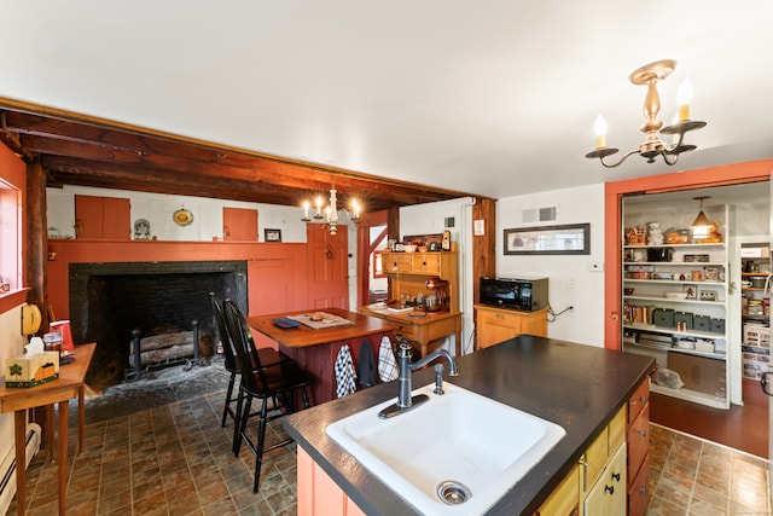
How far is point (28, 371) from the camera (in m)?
1.586
